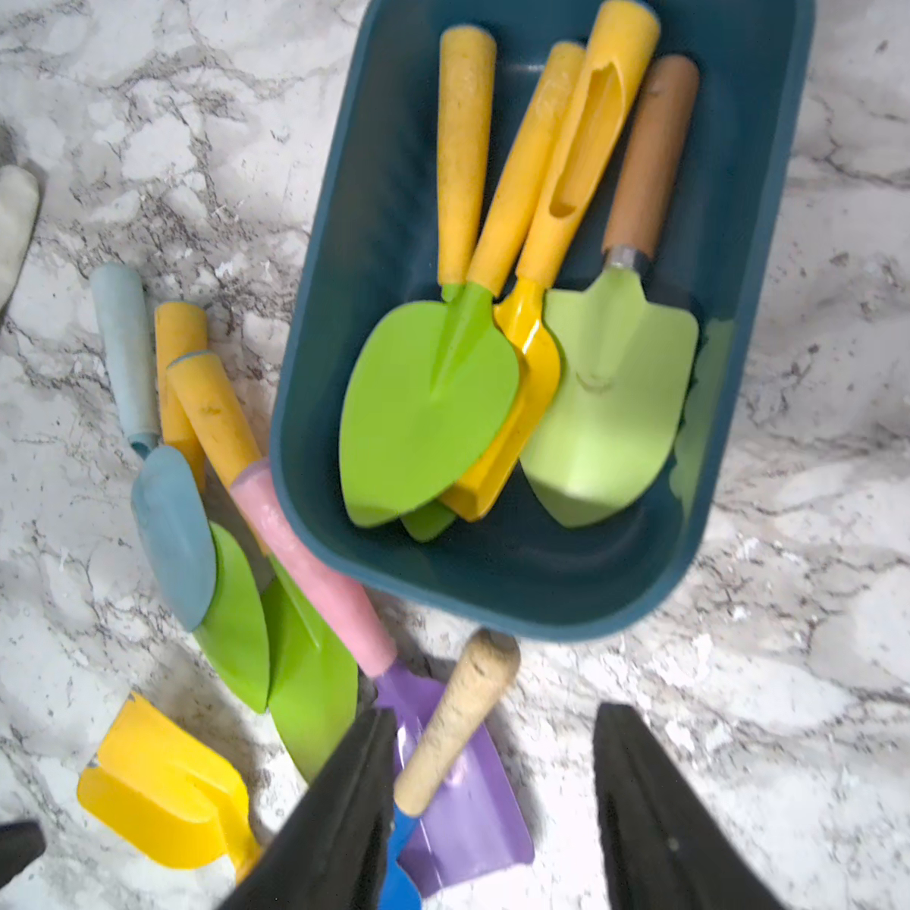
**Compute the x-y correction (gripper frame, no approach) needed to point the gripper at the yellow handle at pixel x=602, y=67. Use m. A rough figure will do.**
It's 0.04 metres right and 0.12 metres up.

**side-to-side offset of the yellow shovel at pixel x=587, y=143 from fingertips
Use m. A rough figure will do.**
That's 0.04 metres right.

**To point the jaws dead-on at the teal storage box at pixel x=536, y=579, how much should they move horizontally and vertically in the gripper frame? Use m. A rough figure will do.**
Move 0.02 metres right and 0.05 metres down.

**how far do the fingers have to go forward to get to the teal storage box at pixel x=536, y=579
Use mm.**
Estimated 109 millimetres.

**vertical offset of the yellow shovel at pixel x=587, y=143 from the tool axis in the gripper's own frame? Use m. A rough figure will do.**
You'd move 0.10 metres up.

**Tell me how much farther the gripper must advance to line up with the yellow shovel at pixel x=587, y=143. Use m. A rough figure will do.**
Around 0.18 metres forward.

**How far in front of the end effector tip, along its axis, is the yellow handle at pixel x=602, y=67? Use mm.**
Roughly 176 millimetres ahead of the tips.

